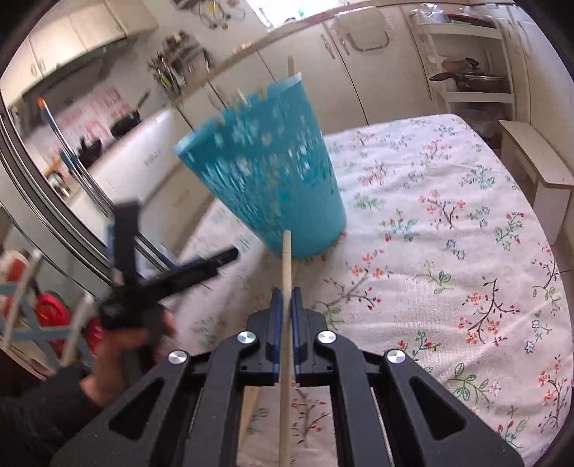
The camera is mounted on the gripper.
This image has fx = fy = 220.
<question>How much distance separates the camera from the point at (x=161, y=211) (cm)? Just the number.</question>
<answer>116.1</answer>
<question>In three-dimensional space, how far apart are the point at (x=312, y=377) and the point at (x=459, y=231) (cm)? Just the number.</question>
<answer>18.7</answer>
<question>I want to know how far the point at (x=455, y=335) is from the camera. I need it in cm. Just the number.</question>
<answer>11.1</answer>
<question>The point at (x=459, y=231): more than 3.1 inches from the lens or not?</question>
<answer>yes</answer>
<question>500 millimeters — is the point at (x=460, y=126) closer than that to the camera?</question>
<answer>yes</answer>
